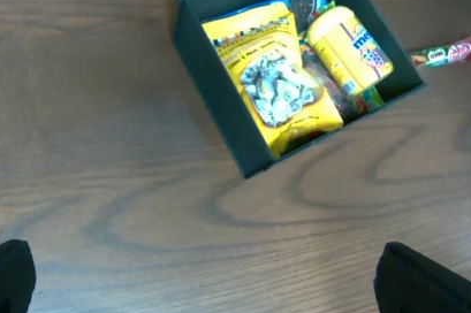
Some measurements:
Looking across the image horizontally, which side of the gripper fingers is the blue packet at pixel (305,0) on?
right

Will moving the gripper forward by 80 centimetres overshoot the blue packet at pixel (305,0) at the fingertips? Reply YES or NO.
YES

